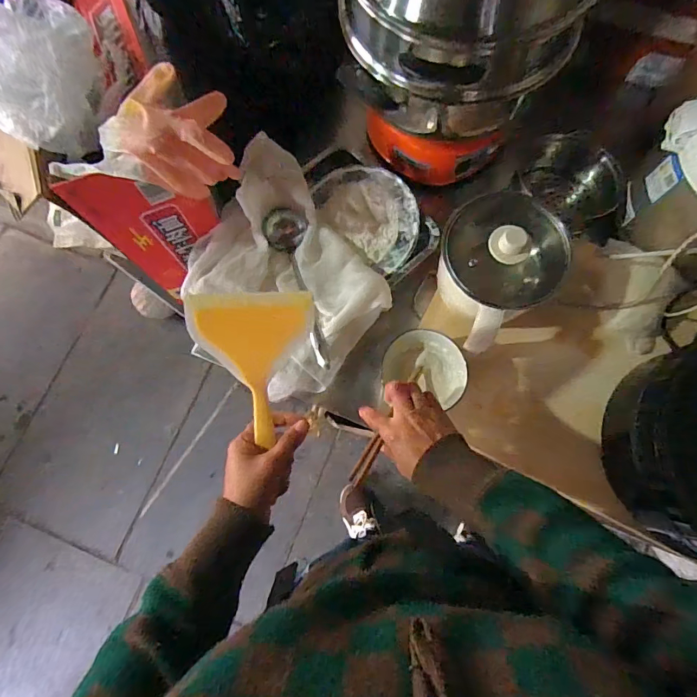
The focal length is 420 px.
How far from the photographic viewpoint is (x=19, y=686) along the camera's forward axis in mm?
1208

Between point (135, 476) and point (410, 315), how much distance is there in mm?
1142

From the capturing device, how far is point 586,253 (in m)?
0.650

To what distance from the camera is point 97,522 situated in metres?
1.326

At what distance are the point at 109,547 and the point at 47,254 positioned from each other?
1.043m

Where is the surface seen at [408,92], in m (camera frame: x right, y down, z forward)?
(0.083, -0.353, 0.579)

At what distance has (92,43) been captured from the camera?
542 mm

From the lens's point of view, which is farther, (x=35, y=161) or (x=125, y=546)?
(x=125, y=546)

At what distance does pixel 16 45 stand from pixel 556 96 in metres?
0.824

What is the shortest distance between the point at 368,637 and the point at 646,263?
24.36 inches

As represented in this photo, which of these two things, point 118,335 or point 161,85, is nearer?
point 161,85

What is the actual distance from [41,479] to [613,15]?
1868 mm

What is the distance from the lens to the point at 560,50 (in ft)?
1.754

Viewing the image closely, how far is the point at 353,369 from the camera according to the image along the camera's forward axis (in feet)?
2.400

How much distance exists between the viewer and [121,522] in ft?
4.324

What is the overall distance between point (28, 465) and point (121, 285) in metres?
0.670

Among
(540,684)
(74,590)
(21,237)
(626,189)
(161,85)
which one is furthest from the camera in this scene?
(21,237)

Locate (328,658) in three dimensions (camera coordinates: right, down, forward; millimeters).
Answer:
(-12, 177, 239)

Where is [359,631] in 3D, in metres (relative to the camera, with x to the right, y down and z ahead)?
(0.007, 0.175, 0.259)

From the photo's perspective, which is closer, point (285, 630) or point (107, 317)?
point (285, 630)

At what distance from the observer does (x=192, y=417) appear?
4.598 feet

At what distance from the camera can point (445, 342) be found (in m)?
0.610

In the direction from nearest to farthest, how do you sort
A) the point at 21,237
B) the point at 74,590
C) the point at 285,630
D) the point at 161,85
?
the point at 285,630 → the point at 161,85 → the point at 74,590 → the point at 21,237
